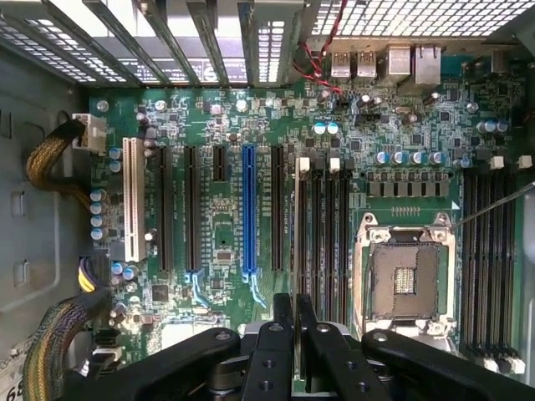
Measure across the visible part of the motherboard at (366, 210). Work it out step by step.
Real size ≈ 30.9 cm
Edge pixels: (91, 209), (517, 211)
Size in pixels = √((517 - 91)² + (211 - 209)²) = 426 px
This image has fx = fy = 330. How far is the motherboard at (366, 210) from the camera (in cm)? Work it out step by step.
Depth = focal length · real size / size in pixels = 330 · 30.9 / 426 = 23.9 cm
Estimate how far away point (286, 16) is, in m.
0.14
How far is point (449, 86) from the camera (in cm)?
24.1
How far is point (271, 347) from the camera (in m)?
0.09
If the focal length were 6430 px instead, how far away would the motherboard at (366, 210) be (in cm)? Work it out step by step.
Depth = focal length · real size / size in pixels = 6430 · 30.9 / 426 = 466.4 cm
